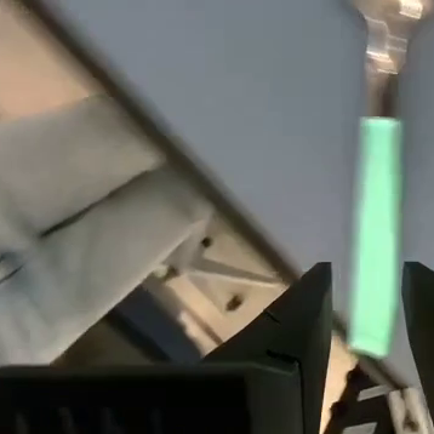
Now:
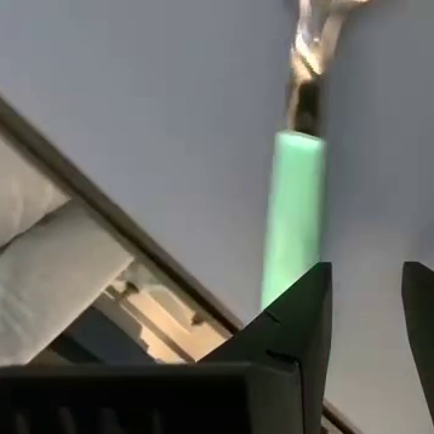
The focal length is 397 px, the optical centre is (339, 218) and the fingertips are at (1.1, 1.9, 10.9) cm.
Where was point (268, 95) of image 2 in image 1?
[351, 88]
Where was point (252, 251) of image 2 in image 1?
[339, 219]
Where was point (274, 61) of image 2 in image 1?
[353, 63]
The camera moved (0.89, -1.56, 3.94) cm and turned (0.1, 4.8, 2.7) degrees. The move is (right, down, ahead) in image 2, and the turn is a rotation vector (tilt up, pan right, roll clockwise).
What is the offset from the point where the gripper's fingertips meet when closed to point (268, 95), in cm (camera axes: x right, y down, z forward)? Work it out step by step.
Same point in image 1: (351, 88)
Lens distortion: small
Without the rotation = (351, 88) rotated by (-0.1, -4.8, -2.7) degrees = (312, 89)
Disparity in x = 312 - 268 = 44 px
Pixels from centre = 312 - 339 = -27 px
Depth = (focal length * move right - pixels from centre * move ahead) / disparity = (397 * 0.89 - (-27) * 3.94) / 44 = (353.33 - (-106.38)) / 44 = 459.71 / 44 = 10.4 cm
Right of the camera = (x - centre x) * depth / focal length = (268 - 339) * 10.4 / 397 = -1.9 cm
Down from the camera = (y - centre y) * depth / focal length = (95 - 218) * 10.4 / 397 = -3.2 cm
From the fingertips = (right, down, depth) - fingertips = (-1.9, -3.2, 10.4) - (1.1, 1.9, 10.9) = (-3.0, -5.1, -0.5) cm
Between the fingers? no
